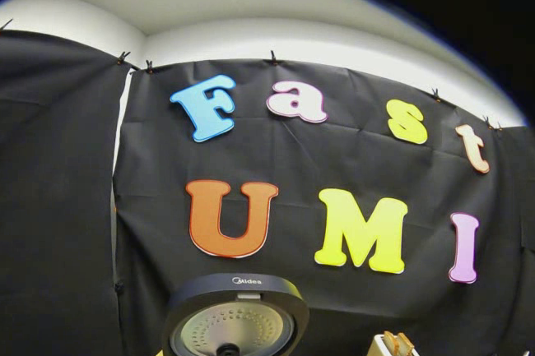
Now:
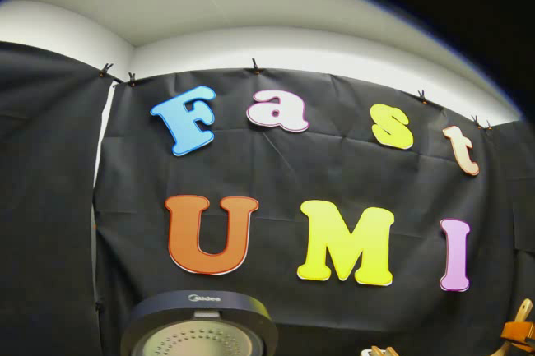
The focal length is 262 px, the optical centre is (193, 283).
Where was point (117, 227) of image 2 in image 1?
[137, 210]
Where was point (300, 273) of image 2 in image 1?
[318, 258]
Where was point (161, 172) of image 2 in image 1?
[182, 157]
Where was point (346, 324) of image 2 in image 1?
[360, 309]
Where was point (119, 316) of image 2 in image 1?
[140, 297]
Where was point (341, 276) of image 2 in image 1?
[356, 262]
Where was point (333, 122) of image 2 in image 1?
[351, 115]
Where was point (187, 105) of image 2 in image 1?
[207, 93]
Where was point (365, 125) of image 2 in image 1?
[381, 119]
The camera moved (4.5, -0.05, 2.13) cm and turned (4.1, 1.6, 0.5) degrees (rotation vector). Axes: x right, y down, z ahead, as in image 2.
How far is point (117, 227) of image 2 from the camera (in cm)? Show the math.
In image 1: (137, 210)
Lens distortion: too large to triangulate
Estimated depth ≈ 95.6 cm
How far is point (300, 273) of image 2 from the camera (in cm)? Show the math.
In image 1: (318, 258)
Lens distortion: too large to triangulate
Estimated depth ≈ 80.5 cm
